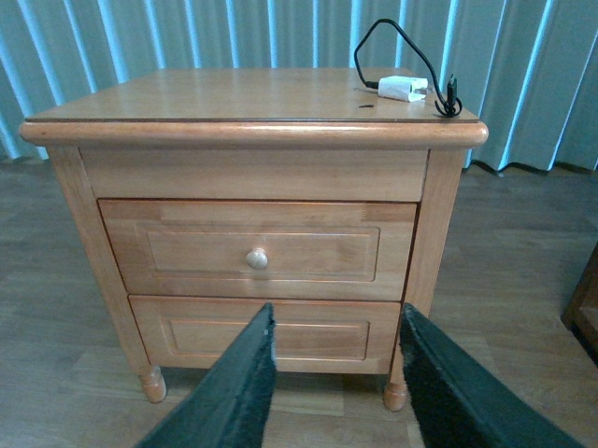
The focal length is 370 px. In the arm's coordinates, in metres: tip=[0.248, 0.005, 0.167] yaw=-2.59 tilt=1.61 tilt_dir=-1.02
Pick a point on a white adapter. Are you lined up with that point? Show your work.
White adapter: at (402, 89)
Where the gripper would land, going straight down: below the image
Error right in the image ~ 0.112 m
Error up in the image ~ 0.383 m
Image right, in the arm's axes = (cos(yaw), sin(yaw)) = (cos(-2.59), sin(-2.59)) = (-0.852, -0.524)
Image up, in the arm's axes = (-sin(yaw), cos(yaw)) = (0.524, -0.852)
Move = error right * image right + error up * image up = 0.112 * (-0.852, -0.524) + 0.383 * (0.524, -0.852) = (0.105, -0.385) m
New position = tip + move = (0.248, 0.005) + (0.105, -0.385) = (0.353, -0.380) m
Distance to move = sqrt(0.105**2 + (-0.385)**2) = 0.399 m
Lined up (within 0.02 m)? 0.399 >= 0.02, so no
